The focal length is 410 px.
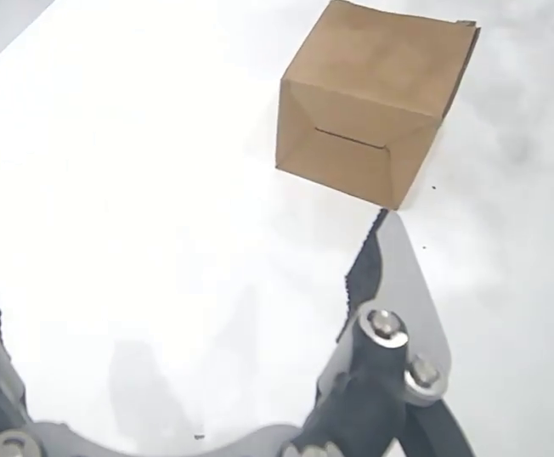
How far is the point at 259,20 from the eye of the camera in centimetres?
37.5

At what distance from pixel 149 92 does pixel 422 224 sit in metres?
0.228

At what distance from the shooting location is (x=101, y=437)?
0.651 feet

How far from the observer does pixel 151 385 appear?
0.214 metres

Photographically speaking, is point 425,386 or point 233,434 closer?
point 425,386

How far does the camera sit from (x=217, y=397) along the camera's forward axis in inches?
8.44

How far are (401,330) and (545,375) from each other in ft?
0.590

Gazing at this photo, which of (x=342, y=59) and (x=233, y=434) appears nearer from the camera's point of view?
(x=233, y=434)

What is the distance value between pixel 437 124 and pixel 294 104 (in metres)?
0.071

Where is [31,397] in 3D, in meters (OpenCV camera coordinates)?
(-0.131, 0.095, 0.204)

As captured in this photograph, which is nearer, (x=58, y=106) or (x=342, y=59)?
(x=342, y=59)

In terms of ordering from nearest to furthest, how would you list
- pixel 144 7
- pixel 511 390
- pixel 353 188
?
pixel 511 390
pixel 353 188
pixel 144 7

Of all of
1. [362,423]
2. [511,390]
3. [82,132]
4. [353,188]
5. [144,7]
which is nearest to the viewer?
[362,423]

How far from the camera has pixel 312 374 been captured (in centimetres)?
22.4

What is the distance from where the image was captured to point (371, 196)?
274 mm

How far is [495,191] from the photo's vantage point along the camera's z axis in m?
0.286

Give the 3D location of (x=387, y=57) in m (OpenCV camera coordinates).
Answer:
(0.058, -0.091, 0.229)

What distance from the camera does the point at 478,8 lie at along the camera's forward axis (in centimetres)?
38.2

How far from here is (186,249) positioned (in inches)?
10.05

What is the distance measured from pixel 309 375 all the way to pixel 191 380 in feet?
0.198

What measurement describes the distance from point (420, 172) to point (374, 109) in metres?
0.087

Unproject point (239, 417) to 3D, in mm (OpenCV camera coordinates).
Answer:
(-19, 93, 210)

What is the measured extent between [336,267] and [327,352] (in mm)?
49
